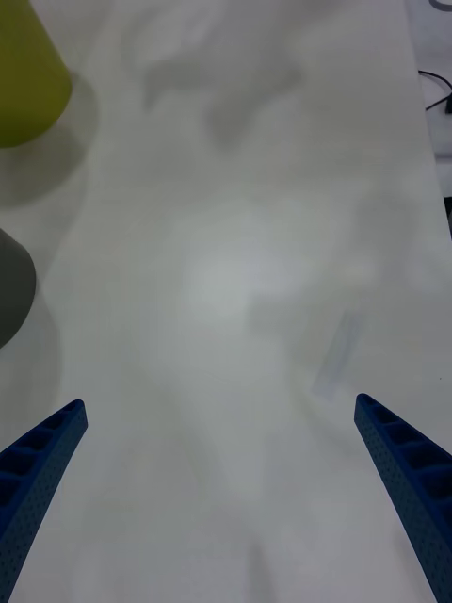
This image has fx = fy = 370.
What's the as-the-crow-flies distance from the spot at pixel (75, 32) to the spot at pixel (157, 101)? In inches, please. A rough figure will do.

8in

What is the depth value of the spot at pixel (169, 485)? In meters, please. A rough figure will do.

0.33m

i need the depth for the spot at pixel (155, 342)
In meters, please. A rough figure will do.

0.37m

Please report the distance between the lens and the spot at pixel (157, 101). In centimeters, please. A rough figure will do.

47cm

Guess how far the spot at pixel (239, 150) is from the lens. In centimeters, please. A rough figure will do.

42cm

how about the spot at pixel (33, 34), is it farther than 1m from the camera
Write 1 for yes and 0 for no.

0

